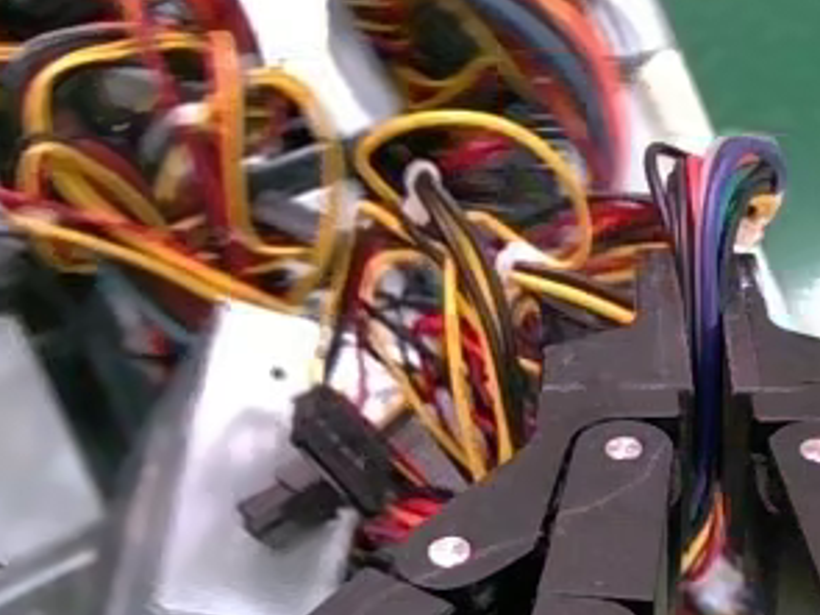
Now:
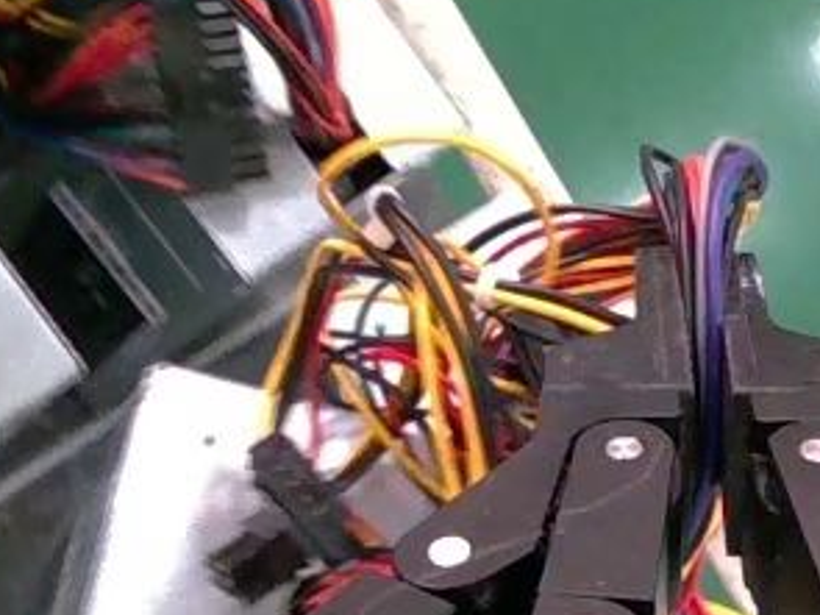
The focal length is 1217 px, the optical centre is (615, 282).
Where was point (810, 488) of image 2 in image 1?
on the gripper
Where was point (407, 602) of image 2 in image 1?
on the gripper
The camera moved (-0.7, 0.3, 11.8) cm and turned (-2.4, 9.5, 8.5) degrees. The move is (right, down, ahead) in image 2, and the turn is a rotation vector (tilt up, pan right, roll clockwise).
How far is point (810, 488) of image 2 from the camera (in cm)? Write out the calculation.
Match in image 1: it moves with the camera, so can't triangulate
Depth by eye ≈ 11.0 cm
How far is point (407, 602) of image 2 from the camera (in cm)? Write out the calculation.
Match in image 1: it moves with the camera, so can't triangulate
Depth by eye ≈ 9.7 cm
